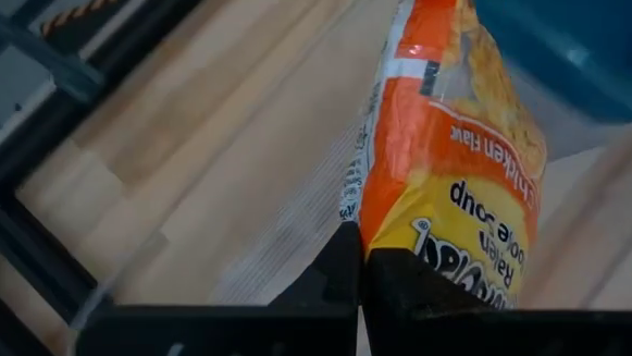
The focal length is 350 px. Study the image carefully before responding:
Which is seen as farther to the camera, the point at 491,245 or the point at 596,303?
the point at 596,303

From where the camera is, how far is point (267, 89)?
0.248 m

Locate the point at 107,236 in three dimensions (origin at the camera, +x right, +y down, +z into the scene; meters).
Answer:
(-0.140, 0.040, 0.241)

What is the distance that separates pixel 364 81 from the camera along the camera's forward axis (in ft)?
0.803

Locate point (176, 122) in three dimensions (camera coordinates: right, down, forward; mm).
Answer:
(-96, -38, 247)

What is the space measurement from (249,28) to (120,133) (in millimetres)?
117

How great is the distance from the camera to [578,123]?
231 millimetres

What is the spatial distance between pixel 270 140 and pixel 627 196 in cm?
24.5

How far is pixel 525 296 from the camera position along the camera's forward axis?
0.224 metres

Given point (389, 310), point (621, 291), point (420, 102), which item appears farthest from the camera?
point (621, 291)

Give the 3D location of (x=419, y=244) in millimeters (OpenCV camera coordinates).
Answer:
(25, 16, 85)

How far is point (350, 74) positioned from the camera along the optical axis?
0.246 meters

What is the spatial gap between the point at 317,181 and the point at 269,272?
2.68 inches

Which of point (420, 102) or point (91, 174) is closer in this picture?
point (420, 102)

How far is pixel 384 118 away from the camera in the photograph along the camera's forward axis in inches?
3.67

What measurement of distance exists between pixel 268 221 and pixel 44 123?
6.85 inches

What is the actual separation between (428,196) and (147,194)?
0.211 metres

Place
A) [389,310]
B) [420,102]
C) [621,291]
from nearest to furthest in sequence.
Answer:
[389,310]
[420,102]
[621,291]

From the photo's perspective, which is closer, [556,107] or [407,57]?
[407,57]

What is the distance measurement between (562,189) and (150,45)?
30.6 cm

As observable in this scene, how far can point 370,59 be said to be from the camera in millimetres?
247

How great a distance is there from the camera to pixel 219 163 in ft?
0.794

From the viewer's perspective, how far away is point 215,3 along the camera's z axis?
25.9 centimetres
